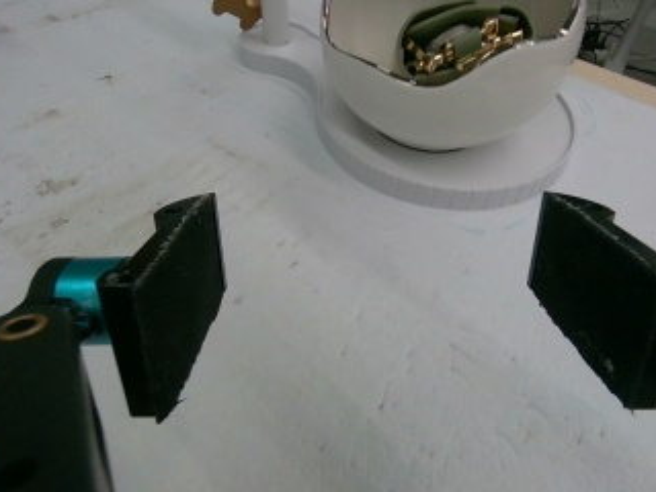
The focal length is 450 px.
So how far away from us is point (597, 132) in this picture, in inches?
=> I'd estimate 11.7 inches.
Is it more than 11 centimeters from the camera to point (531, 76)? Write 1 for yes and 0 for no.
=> 1
